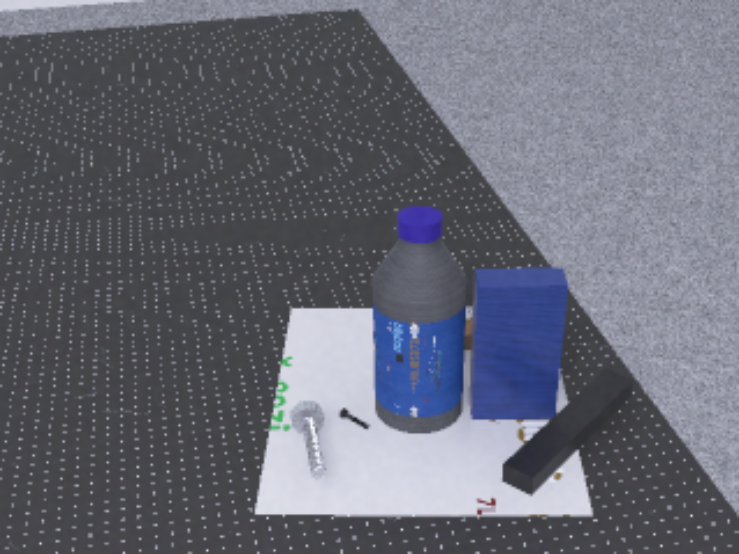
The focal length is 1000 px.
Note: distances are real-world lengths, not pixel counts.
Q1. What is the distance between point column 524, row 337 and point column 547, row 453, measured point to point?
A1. 82 mm

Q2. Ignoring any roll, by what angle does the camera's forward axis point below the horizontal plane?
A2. 30 deg

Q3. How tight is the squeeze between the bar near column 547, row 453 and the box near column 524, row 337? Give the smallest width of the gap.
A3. 7 mm

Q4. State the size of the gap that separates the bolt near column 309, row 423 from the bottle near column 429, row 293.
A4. 41 mm

